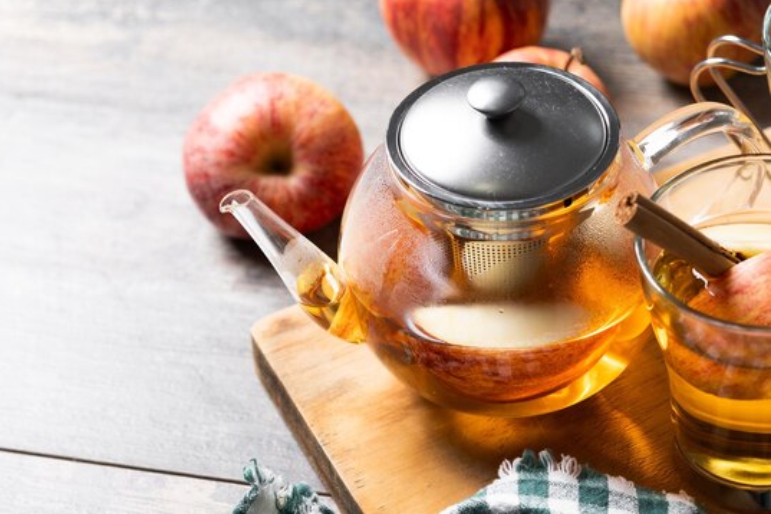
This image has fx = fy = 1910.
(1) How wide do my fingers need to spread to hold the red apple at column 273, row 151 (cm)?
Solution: I'd estimate 7.7 cm.
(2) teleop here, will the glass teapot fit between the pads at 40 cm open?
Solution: Yes
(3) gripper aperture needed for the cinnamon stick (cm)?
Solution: I'd say 1.1 cm.
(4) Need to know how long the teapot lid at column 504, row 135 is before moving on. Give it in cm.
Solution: It comes to about 8.3 cm.
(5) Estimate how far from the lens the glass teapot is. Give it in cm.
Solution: Its depth is about 67.4 cm.
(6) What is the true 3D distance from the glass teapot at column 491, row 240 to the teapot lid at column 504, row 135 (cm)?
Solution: About 3.7 cm, straight-line.
